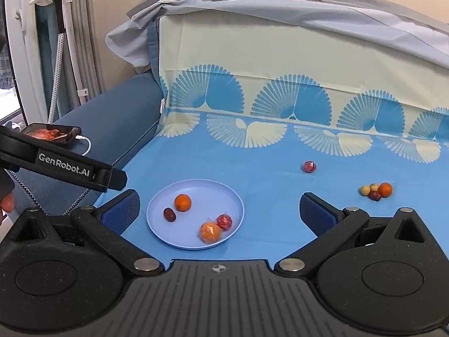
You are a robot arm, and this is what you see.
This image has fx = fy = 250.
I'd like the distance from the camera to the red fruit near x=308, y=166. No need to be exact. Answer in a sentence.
Looking through the camera, the red fruit near x=308, y=166 is about 61 cm away.
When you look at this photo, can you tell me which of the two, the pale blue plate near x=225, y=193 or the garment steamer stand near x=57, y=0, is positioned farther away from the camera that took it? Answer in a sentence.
Comparing the garment steamer stand near x=57, y=0 and the pale blue plate near x=225, y=193, the more distant object is the garment steamer stand.
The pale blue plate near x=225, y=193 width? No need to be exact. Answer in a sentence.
For the pale blue plate near x=225, y=193, the width is 20 cm.
